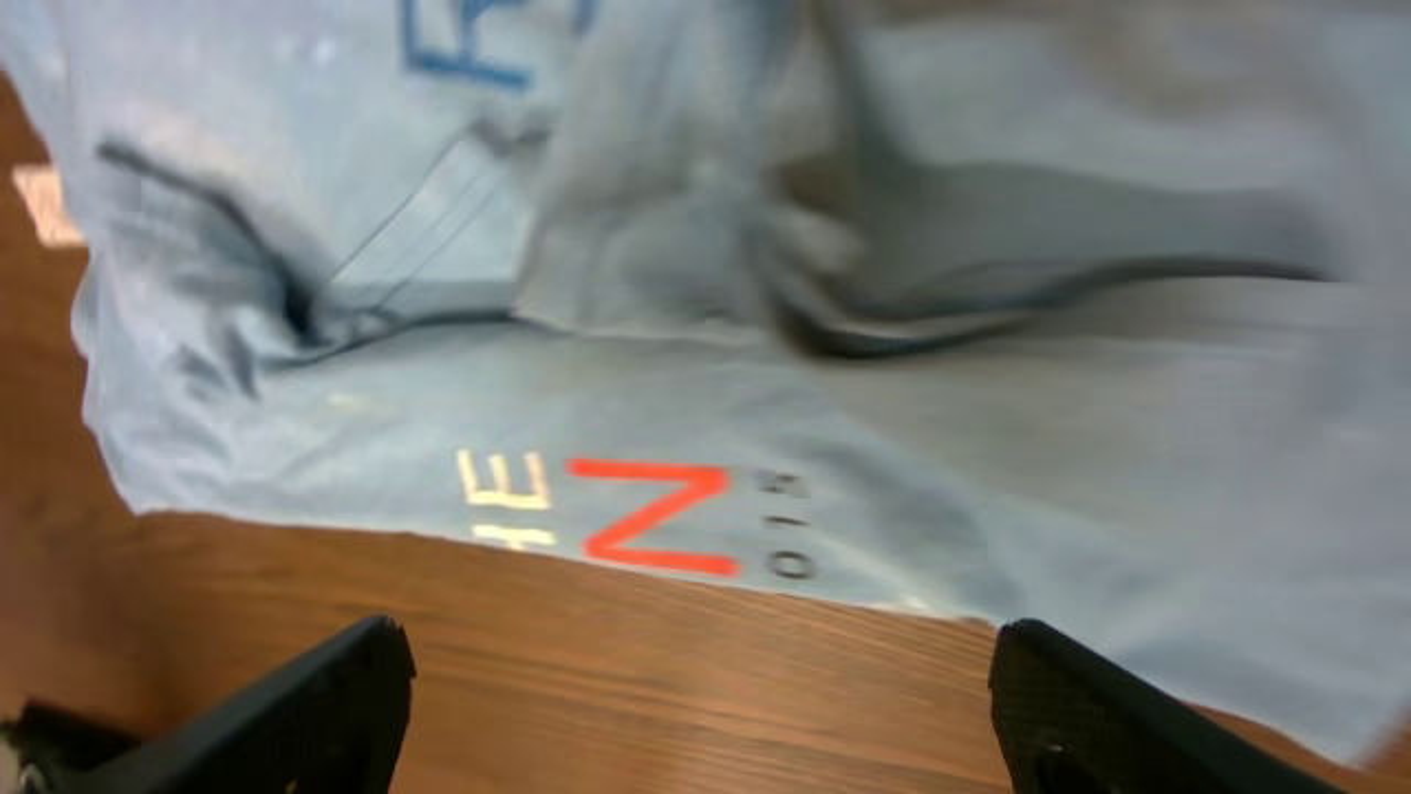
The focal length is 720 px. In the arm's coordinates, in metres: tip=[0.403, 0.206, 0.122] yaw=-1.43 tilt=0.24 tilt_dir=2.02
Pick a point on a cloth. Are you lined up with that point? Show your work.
Cloth: pixel (472, 241)
Spot straight below the gripper: (802, 310)
Error right in the image ≈ -0.101 m
Error up in the image ≈ 0.011 m
Image right, in the arm's axes = (cos(yaw), sin(yaw)) = (cos(-1.43), sin(-1.43)) = (0.140, -0.990)
Image up, in the arm's axes = (-sin(yaw), cos(yaw)) = (0.990, 0.140)
Move = error right * image right + error up * image up = -0.101 * (0.140, -0.990) + 0.011 * (0.990, 0.140) = (-0.003, 0.102) m
Target = tip + move = (0.403, 0.206) + (-0.003, 0.102) = (0.400, 0.308) m
Distance to move = sqrt((-0.003)^2 + 0.102^2) = 0.102 m
Lined up (within 0.02 m)? 0.102 >= 0.02, so no
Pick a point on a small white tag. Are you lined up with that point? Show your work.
Small white tag: pixel (36, 177)
Spot straight below the gripper: (802, 310)
Error right in the image ≈ -0.272 m
Error up in the image ≈ 0.022 m
Image right, in the arm's axes = (cos(yaw), sin(yaw)) = (cos(-1.43), sin(-1.43)) = (0.140, -0.990)
Image up, in the arm's axes = (-sin(yaw), cos(yaw)) = (0.990, 0.140)
Move = error right * image right + error up * image up = -0.272 * (0.140, -0.990) + 0.022 * (0.990, 0.140) = (-0.016, 0.272) m
Target = tip + move = (0.403, 0.206) + (-0.016, 0.272) = (0.387, 0.478) m
Distance to move = sqrt((-0.016)^2 + 0.272^2) = 0.272 m
Lined up (within 0.02 m)? 0.272 >= 0.02, so no
